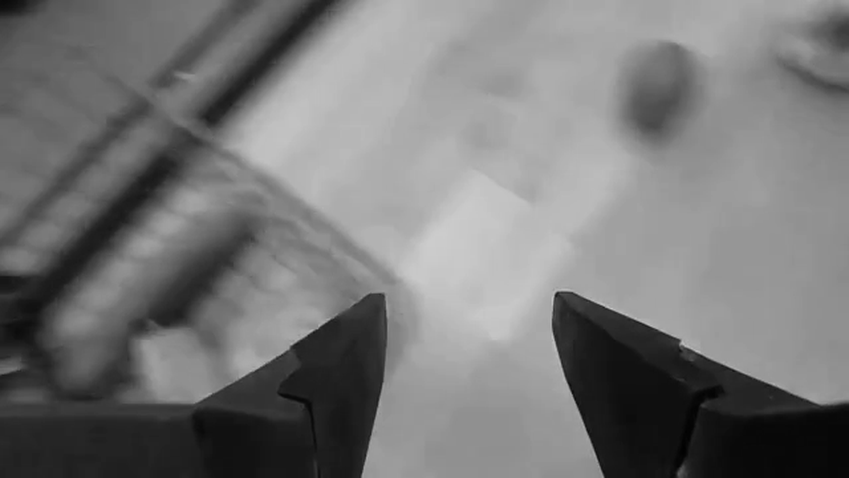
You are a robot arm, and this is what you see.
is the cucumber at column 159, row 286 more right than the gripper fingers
no
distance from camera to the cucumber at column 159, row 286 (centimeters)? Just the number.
29.4
